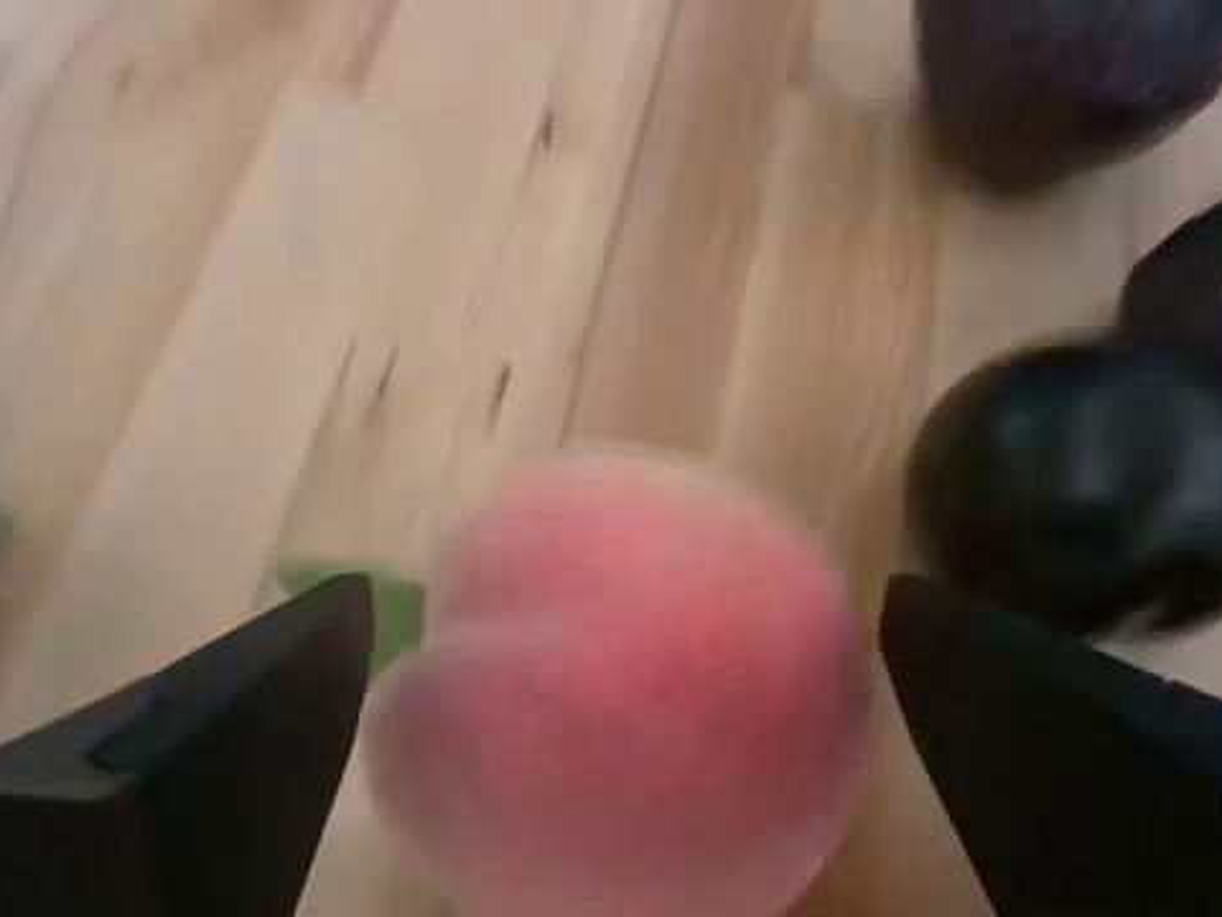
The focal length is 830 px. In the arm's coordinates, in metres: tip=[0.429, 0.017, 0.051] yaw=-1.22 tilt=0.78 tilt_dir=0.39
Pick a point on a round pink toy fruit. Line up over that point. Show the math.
Round pink toy fruit: pixel (625, 676)
Spot straight below the gripper: (644, 610)
Offset right in the picture ≈ -0.004 m
Offset up in the picture ≈ -0.010 m
Picture right, in the arm's axes = (cos(yaw), sin(yaw)) = (cos(-1.22), sin(-1.22)) = (0.344, -0.939)
Picture up, in the arm's axes = (-sin(yaw), cos(yaw)) = (0.939, 0.344)
Move = offset right * picture right + offset up * picture up = -0.004 * (0.344, -0.939) + (-0.010) * (0.939, 0.344) = (-0.011, 0.000) m
Goal = tip + move = (0.429, 0.017) + (-0.011, 0.000) = (0.418, 0.017) m
Length of the move = sqrt((-0.011)^2 + 0.000^2) = 0.011 m
Lined up before moving (within 0.02 m)? 0.011 < 0.02, so yes
